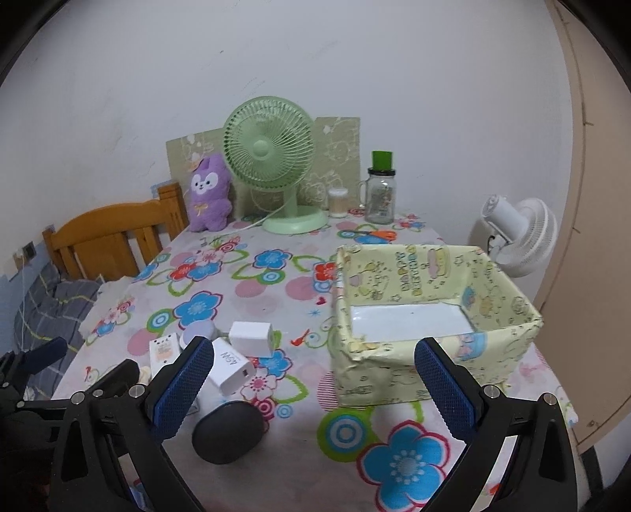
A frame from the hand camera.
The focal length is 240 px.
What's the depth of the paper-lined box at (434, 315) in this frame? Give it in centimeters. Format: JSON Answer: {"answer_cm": 29.5}
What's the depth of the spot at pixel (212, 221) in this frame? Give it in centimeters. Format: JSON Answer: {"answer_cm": 61.4}
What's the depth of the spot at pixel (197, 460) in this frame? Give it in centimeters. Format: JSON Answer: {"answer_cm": 15.4}
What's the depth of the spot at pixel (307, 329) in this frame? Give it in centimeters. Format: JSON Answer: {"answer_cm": 30.5}
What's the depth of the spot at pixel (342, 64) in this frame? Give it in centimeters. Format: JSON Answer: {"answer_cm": 49.6}
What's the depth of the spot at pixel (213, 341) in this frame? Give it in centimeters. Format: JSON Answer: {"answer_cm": 26.7}
